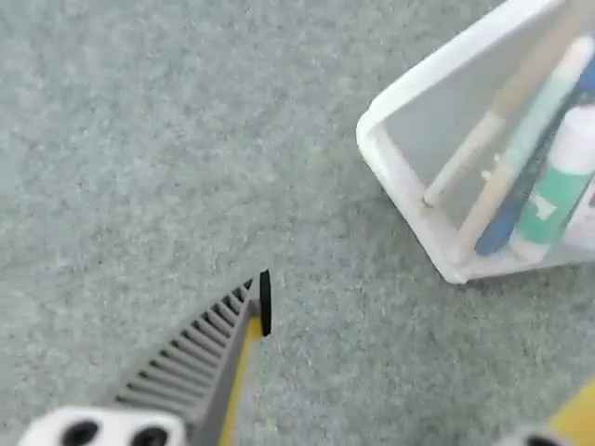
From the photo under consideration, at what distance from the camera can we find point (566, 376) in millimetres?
269

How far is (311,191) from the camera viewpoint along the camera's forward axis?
0.283 meters

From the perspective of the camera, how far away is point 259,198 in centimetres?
28.1

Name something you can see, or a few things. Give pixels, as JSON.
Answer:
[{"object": "pale stick", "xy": [467, 154]}]

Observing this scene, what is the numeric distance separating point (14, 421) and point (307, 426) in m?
0.175

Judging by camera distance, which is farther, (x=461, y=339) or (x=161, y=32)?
(x=161, y=32)

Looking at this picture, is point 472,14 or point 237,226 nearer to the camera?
point 237,226

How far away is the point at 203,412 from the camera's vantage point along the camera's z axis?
79 millimetres

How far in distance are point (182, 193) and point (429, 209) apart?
15.5 centimetres

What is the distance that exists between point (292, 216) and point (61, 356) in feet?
0.544

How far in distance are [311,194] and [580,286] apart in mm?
187

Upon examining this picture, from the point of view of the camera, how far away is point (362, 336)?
26.8 cm

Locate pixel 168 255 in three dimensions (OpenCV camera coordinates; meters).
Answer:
(-0.076, 0.024, 0.272)

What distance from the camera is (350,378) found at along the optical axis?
0.263m

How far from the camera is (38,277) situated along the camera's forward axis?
267 millimetres

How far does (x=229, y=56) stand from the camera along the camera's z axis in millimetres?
297

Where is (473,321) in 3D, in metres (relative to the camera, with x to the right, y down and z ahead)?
(0.120, 0.067, 0.273)
